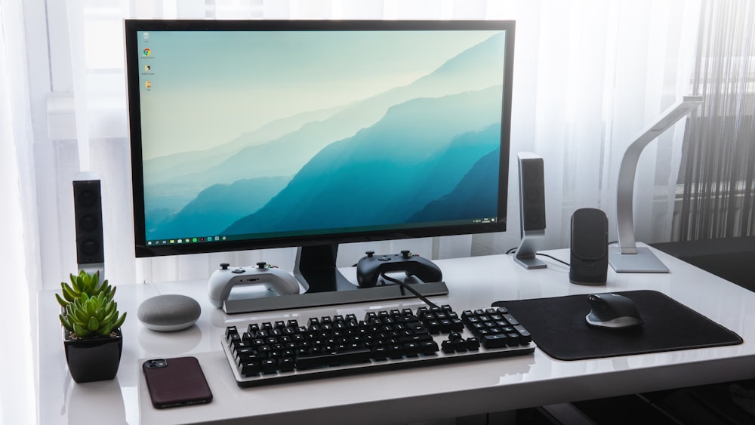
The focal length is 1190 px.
What's the distance from my viewpoint to the white xbox controller located at (x=248, y=278)? Answer in meters.
Approx. 1.97 m

If you stretched a string from the white xbox controller located at (x=248, y=278) straight to the computer monitor located at (x=315, y=134), how long would it be? Answer in meters.
Approx. 0.26 m

Using depth, how far is the monitor stand located at (x=328, y=286) from the black xbox controller located at (x=394, y=265)? Answer in meters.
Approx. 0.12 m

Give the depth of the monitor stand located at (x=328, y=286) relative to the camera. Answer in meters.
Approx. 2.00 m

distance from camera to the computer monitor located at (x=315, y=134)? Answer in meters.
Approx. 1.95 m

What's the distance from my viewpoint to the silver desk lamp located at (x=627, y=189)? Answer in meters.
Approx. 2.23 m

How much further from the lens than the mechanical keyboard located at (x=371, y=343) is the black xbox controller located at (x=394, y=265)? Answer in meters.
Approx. 0.31 m

In the actual world, the silver desk lamp located at (x=627, y=189) is how far from the mechanical keyboard located at (x=371, y=343)? Answer in meters.
Approx. 0.72 m

